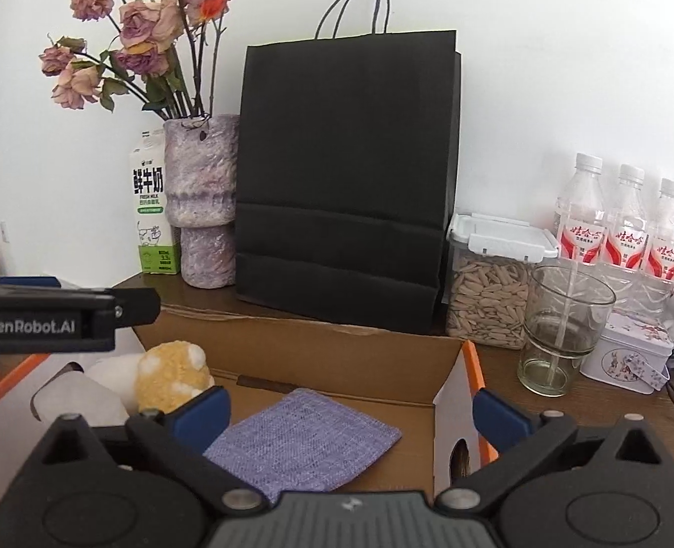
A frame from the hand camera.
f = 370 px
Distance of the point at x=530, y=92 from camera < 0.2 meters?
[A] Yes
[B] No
B
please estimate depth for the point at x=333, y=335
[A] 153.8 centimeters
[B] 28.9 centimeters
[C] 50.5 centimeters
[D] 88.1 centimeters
B
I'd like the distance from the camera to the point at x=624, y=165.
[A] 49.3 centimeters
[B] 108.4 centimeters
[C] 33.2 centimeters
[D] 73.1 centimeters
C
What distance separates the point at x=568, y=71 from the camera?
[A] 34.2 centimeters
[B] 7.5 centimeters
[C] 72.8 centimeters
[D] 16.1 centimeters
A
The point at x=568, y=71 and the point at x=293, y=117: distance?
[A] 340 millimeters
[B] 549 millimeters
A
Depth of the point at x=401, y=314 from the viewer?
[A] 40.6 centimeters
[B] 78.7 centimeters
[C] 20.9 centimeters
A
